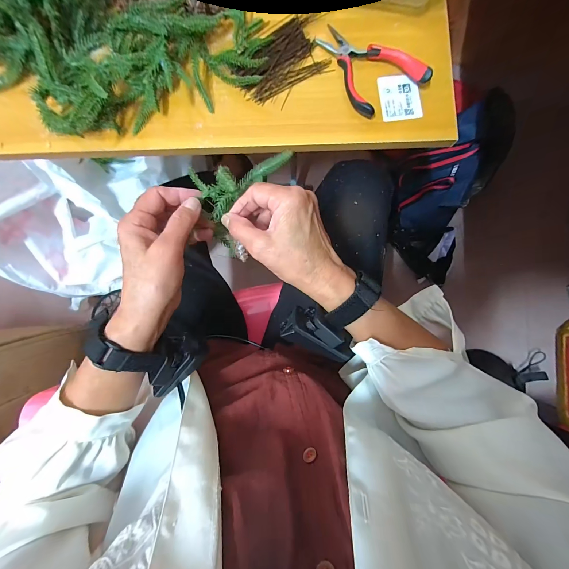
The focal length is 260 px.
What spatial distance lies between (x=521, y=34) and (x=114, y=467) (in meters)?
1.228

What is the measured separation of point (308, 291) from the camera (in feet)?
0.765

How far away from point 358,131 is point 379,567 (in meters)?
0.395

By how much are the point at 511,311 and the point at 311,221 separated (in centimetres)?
84.8

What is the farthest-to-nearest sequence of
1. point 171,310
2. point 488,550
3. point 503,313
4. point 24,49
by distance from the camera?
1. point 503,313
2. point 24,49
3. point 171,310
4. point 488,550

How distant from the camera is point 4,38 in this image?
0.982 feet

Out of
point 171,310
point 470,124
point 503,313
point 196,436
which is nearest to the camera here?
point 196,436

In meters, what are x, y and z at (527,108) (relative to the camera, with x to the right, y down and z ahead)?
(0.643, -0.464, 0.682)

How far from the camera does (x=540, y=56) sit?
2.120ft

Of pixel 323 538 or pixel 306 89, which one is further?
pixel 306 89

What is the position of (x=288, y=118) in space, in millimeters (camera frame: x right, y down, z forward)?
(5, -212, 330)

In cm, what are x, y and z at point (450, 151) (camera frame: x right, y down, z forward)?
(41.8, -33.4, 65.0)

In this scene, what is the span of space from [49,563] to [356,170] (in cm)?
48.0

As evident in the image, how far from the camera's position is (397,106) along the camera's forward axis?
323 millimetres

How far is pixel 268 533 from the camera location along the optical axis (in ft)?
0.545

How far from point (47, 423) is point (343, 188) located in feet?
1.348

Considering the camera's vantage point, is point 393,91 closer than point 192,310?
Yes

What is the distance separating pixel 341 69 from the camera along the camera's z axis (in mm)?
324

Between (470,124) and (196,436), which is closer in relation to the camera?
(196,436)

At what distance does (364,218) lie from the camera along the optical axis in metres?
0.351

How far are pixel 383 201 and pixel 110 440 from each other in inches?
16.60

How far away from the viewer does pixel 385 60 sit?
0.316 m

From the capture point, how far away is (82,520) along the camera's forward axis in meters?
0.229
